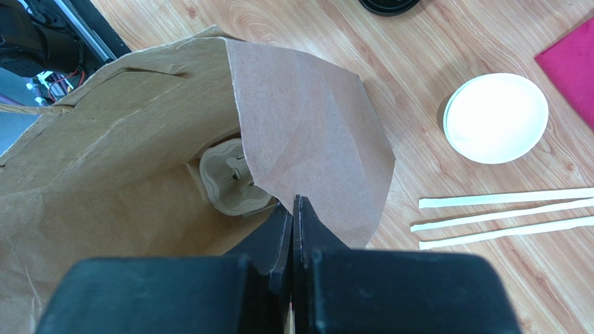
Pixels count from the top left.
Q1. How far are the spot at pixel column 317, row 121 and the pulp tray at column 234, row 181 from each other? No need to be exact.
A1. 12 in

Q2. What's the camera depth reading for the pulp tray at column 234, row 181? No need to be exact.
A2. 18 in

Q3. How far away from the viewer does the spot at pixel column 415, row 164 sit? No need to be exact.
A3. 16 in

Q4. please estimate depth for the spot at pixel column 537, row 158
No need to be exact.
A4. 15 in

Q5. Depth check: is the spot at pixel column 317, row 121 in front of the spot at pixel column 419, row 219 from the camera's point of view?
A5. yes

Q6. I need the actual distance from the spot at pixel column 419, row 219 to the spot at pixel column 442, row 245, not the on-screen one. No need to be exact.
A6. 2 in

